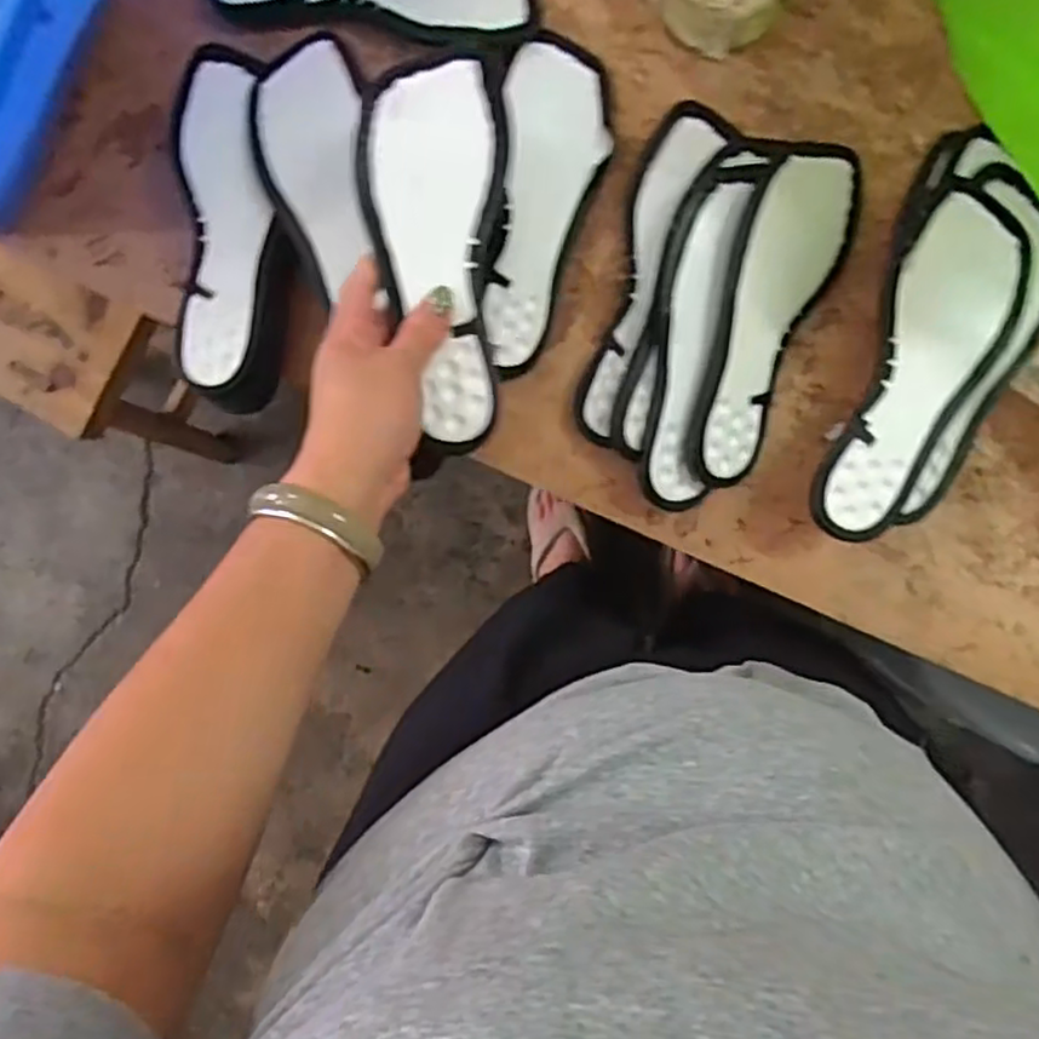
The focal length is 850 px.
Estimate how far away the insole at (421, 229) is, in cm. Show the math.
Edge pixels: (451, 56), (451, 454)
Physical size ~ 22.4 cm
Apparent size = 454 - 56 = 398 px
Depth = focal length * physical size / apparent size = 850 * 22.4 / 398 = 47.8 cm
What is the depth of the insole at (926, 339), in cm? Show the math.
Edge pixels: (988, 196), (863, 541)
Physical size ~ 23.1 cm
Apparent size = sqrt((988 - 863)**2 + (541 - 196)**2) = 367 px
Depth = focal length * physical size / apparent size = 850 * 23.1 / 367 = 53.5 cm
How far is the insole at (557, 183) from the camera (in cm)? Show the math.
Edge pixels: (548, 32), (517, 375)
Physical size ~ 23.7 cm
Apparent size = sqrt((548 - 517)**2 + (375 - 32)**2) = 344 px
Depth = focal length * physical size / apparent size = 850 * 23.7 / 344 = 58.6 cm
